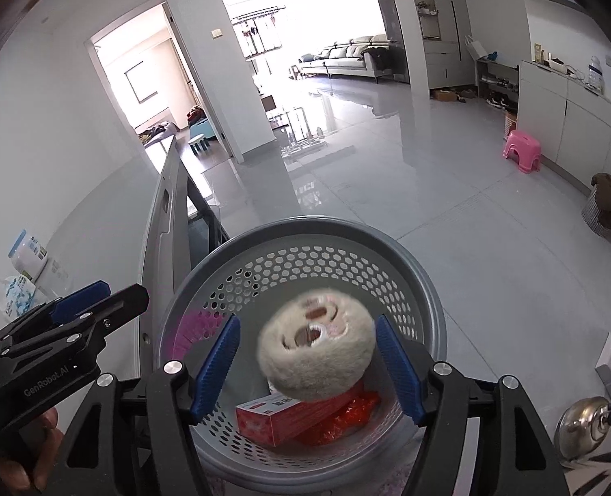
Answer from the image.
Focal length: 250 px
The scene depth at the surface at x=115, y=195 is 22.9 inches.
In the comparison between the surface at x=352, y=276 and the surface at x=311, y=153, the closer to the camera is the surface at x=352, y=276.
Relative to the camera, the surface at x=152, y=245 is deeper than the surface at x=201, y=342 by 8.8 inches.
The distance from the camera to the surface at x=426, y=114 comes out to 86.0 inches.
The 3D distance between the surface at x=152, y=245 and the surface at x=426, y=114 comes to 110.4 inches.
